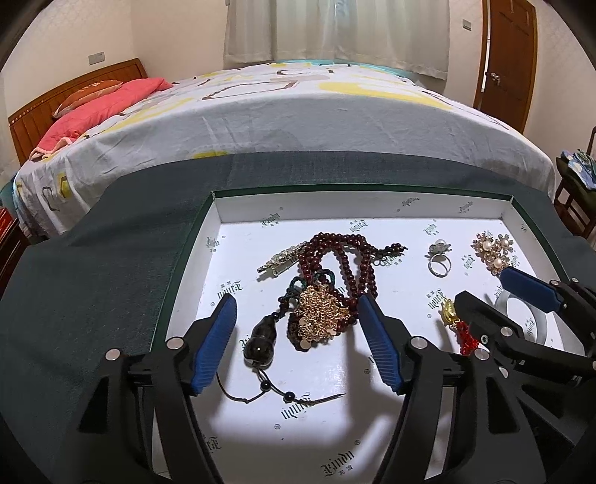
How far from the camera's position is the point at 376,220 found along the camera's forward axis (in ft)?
0.652

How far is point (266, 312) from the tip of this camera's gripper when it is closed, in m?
0.027

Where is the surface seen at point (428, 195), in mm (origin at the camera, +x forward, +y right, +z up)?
(185, 120, 41)

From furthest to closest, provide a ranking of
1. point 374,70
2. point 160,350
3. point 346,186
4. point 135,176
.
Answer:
point 374,70 > point 135,176 > point 346,186 > point 160,350

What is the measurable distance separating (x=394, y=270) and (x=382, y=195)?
6.6 cm

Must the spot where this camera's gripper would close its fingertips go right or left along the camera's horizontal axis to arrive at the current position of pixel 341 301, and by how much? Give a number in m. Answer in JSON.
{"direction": "right", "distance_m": 0.026}

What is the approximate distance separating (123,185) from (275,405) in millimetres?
419

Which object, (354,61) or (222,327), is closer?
(222,327)

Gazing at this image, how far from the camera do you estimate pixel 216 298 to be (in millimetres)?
150

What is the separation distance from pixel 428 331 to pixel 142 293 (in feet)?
0.710

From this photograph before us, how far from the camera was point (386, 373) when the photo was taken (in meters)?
0.072

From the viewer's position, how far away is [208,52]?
1216 millimetres

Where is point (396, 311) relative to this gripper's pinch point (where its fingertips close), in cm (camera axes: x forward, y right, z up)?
(0.8, 6.6, -1.2)

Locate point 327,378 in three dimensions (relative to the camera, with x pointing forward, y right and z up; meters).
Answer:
(0.112, 0.016, -0.077)

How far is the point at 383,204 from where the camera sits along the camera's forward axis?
0.191 m

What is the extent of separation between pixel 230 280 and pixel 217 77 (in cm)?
118.5

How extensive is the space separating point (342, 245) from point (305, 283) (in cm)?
5.0

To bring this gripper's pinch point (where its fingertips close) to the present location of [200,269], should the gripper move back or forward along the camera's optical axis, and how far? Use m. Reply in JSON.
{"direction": "forward", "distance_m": 0.025}

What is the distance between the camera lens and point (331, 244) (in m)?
0.172

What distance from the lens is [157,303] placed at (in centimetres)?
14.8

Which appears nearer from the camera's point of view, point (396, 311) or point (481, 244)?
point (396, 311)

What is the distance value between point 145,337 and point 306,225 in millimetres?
159

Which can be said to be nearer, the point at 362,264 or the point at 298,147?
the point at 362,264

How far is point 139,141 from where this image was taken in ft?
1.165

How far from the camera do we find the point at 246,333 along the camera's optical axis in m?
0.132

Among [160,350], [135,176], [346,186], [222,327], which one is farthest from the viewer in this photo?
[135,176]

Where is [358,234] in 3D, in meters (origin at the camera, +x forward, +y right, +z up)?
(0.172, 0.046, 0.004)
